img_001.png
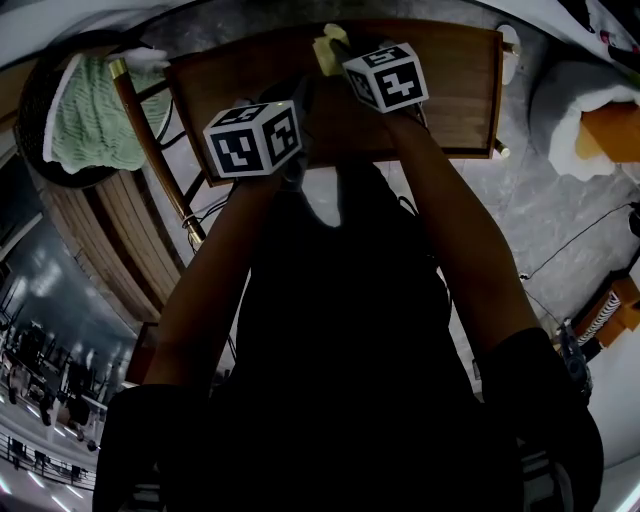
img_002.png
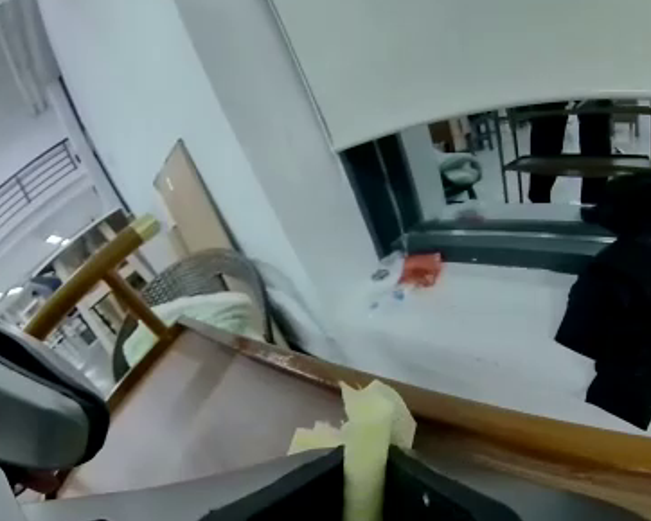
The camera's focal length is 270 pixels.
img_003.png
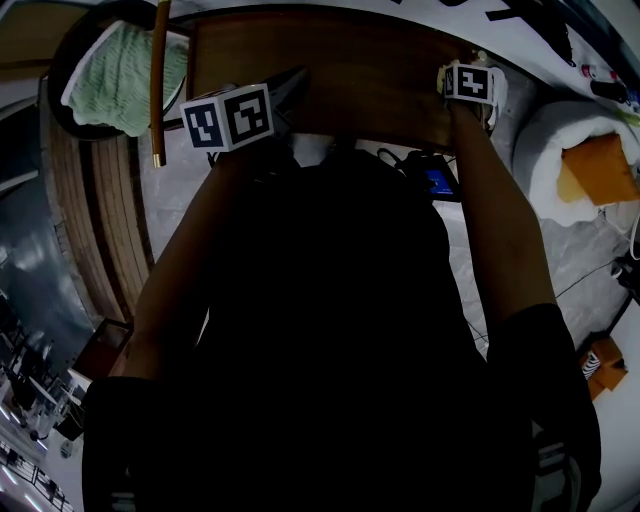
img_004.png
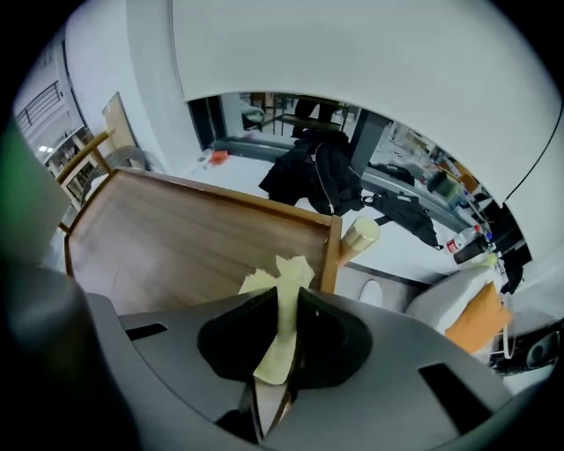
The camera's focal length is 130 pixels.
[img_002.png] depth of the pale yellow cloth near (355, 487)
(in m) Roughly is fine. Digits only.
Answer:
0.08
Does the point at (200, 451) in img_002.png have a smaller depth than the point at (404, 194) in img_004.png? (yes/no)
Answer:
yes
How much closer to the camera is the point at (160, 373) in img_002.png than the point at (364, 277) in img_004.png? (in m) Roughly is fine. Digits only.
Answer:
0.47
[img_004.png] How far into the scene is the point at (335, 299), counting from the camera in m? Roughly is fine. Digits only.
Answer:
0.08
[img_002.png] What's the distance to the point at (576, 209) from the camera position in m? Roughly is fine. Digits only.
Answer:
0.66
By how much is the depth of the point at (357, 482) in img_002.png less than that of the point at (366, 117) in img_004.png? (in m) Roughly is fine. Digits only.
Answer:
0.28
